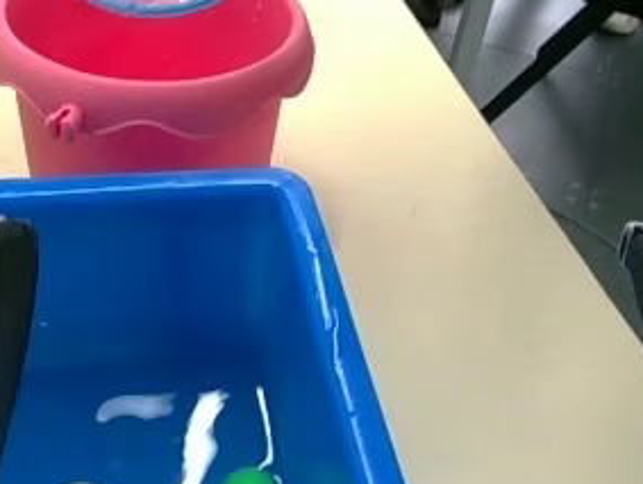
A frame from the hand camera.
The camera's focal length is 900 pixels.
1. Is distance camera to the point at <280, 142> smaller than 1000 mm? (Y/N)
Y.
2. Is distance camera to the point at <262, 291> smaller than 600 mm? (Y/N)
Y.
3. Is distance camera to the point at <10, 316> smaller than 200 mm? (Y/N)
Y.
